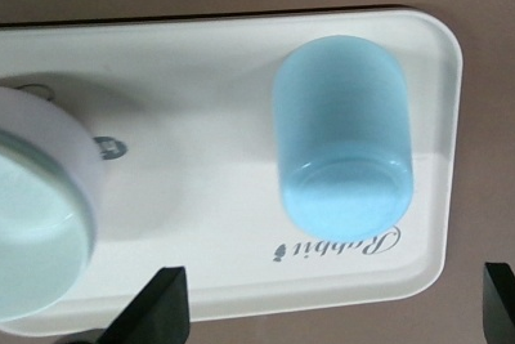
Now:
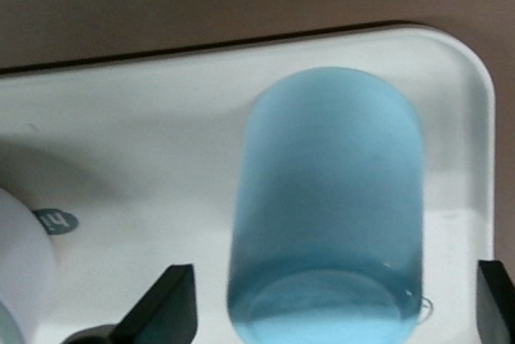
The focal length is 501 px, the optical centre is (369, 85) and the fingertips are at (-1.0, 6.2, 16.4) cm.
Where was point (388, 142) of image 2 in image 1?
[389, 88]
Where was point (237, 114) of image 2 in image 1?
[269, 68]
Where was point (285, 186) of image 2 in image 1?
[323, 110]
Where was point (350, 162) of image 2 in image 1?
[366, 98]
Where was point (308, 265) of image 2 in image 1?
[347, 154]
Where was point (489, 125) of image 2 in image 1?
[457, 87]
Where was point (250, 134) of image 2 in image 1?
[281, 82]
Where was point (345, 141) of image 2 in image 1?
[361, 84]
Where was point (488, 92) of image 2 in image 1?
[458, 62]
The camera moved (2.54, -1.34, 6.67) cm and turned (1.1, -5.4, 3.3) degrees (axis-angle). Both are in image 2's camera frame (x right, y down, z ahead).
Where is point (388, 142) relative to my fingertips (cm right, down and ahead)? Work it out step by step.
In image 1: (389, 88)
Lens distortion: small
Without the rotation = (389, 88) rotated by (-1.1, 5.4, -3.3) degrees = (437, 95)
Parallax in x = 437 − 388 = 49 px
Pixels from centre = 437 − 369 = 68 px
Depth = (focal length × move right − pixels from centre × move ahead) ÷ parallax = (501 × 2.54 − 68 × 6.67) ÷ 49 = (1272.54 − 453.56) ÷ 49 = 818.98 ÷ 49 = 16.7 cm
Right of the camera = (x − centre x) × depth ÷ focal length = (388 − 369) × 16.7 ÷ 501 = 0.6 cm
Down from the camera = (y − centre y) × depth ÷ focal length = (142 − 85) × 16.7 ÷ 501 = 1.9 cm
From the fingertips = (right, down, depth) − fingertips = (0.6, 1.9, 16.7) − (-1.0, 6.2, 16.4) = (1.6, -4.3, 0.3) cm
Would closing now pinch that exact spot? no
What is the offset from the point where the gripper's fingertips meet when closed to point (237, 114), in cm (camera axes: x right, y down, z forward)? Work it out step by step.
In image 1: (269, 68)
Lens distortion: small
Without the rotation = (269, 68) rotated by (-1.1, 5.4, -3.3) degrees = (317, 82)
Parallax in x = 317 − 237 = 80 px
Pixels from centre = 317 − 369 = -52 px
Depth = (focal length × move right − pixels from centre × move ahead) ÷ parallax = (501 × 2.54 − (-52) × 6.67) ÷ 80 = (1272.54 − (-346.84)) ÷ 80 = 1619.38 ÷ 80 = 20.2 cm
Right of the camera = (x − centre x) × depth ÷ focal length = (237 − 369) × 20.2 ÷ 501 = -5.3 cm
Down from the camera = (y − centre y) × depth ÷ focal length = (114 − 85) × 20.2 ÷ 501 = 1.2 cm
From the fingertips = (right, down, depth) − fingertips = (-5.3, 1.2, 20.2) − (-1.0, 6.2, 16.4) = (-4.3, -5.0, 3.8) cm
Would closing now pinch that exact spot? no
